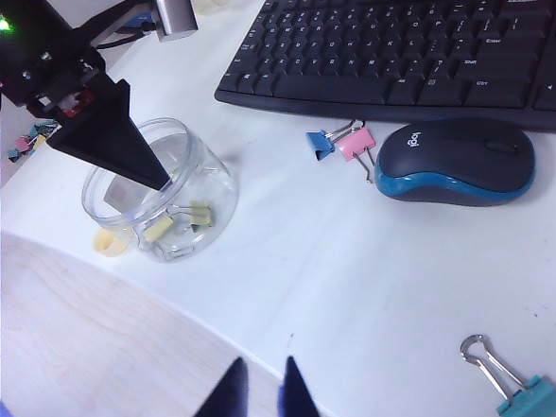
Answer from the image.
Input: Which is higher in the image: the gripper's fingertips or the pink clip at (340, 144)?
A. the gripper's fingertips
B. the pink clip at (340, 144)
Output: B.
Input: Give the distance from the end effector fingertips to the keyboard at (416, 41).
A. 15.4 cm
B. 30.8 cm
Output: B.
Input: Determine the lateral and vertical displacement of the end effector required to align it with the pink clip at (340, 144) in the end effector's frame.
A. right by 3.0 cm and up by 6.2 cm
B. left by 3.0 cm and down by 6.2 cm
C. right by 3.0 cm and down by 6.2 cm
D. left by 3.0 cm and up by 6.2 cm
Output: C.
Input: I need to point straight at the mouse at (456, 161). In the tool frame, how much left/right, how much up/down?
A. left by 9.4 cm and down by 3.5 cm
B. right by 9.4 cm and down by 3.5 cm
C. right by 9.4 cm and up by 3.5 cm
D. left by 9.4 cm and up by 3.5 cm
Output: B.
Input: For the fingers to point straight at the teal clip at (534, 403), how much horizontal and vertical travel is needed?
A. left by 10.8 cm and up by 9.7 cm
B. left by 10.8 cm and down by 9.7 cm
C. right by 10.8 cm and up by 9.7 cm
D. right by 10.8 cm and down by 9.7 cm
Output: D.
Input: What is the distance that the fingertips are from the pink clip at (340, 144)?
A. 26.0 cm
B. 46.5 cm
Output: A.
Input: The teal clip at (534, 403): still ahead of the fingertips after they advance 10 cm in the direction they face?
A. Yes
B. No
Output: B.
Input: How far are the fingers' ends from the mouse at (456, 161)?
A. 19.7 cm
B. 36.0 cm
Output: A.
